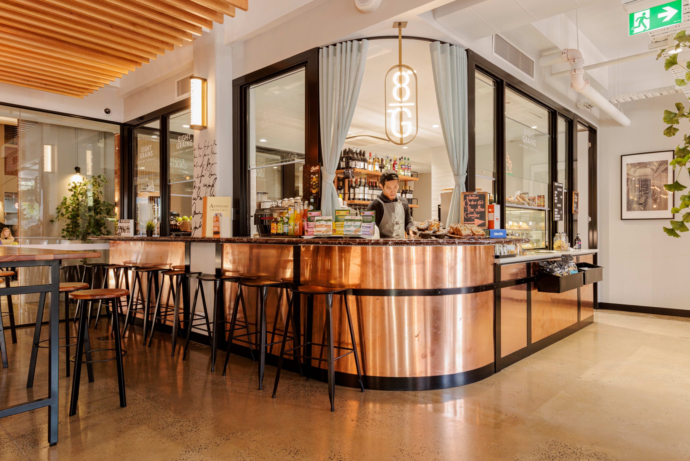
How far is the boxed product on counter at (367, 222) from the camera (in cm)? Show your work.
Endpoints: (368, 210), (368, 236)
True span: about 22.0 cm
Span in pixels = 236 - 210 = 26 px
Focal length: about 430 px
Depth = focal length * true span / span in pixels = 430 * 22.0 / 26 = 363.8 cm
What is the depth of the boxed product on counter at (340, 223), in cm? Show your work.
Endpoints: (342, 209), (340, 234)
True span: about 22.4 cm
Span in pixels = sqrt((342 - 340)^2 + (234 - 209)^2) = 25 px
Depth = focal length * true span / span in pixels = 430 * 22.4 / 25 = 385.3 cm
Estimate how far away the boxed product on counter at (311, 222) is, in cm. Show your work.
Endpoints: (315, 210), (305, 235)
True span: about 23.9 cm
Span in pixels = sqrt((315 - 305)^2 + (235 - 210)^2) = 27 px
Depth = focal length * true span / span in pixels = 430 * 23.9 / 27 = 380.6 cm
